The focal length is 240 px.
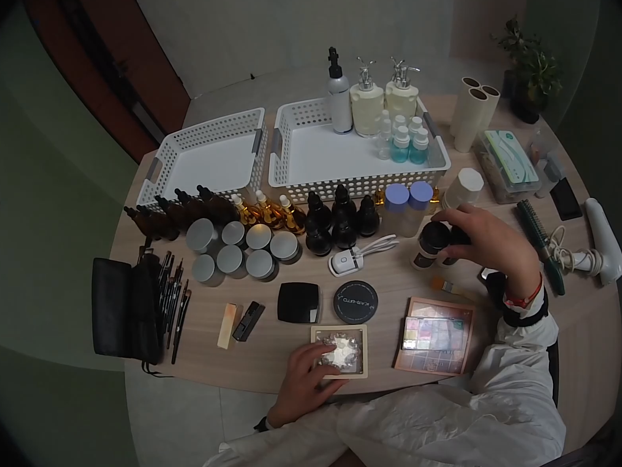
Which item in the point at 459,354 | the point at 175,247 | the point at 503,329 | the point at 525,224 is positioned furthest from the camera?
the point at 175,247

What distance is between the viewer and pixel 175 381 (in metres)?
1.000

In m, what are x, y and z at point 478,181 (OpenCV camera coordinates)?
(0.285, -0.085, 0.337)

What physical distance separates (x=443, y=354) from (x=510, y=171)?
1.193ft

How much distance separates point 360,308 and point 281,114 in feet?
1.467

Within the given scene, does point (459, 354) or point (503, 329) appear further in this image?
point (459, 354)

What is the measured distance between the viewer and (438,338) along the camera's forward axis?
0.321 meters

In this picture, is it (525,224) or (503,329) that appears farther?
(525,224)

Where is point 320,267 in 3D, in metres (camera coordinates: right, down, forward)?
(0.016, 0.060, 0.428)

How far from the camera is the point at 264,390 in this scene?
0.402 metres

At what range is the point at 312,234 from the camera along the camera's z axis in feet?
1.228

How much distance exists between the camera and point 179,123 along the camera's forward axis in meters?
1.965

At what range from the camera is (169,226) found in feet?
1.603

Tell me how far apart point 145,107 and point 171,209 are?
1858 millimetres

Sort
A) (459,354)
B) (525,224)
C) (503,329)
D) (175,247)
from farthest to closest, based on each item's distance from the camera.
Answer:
1. (175,247)
2. (525,224)
3. (459,354)
4. (503,329)

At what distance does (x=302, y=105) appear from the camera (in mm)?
528

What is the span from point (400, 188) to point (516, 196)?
0.314m

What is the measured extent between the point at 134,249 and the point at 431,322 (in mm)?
670

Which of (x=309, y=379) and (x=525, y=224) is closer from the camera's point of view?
(x=309, y=379)

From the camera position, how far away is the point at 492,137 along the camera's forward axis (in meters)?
0.390

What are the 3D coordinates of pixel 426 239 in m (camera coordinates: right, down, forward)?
(0.161, 0.009, 0.314)

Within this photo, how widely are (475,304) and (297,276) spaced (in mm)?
321

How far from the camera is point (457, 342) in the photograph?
0.311 metres
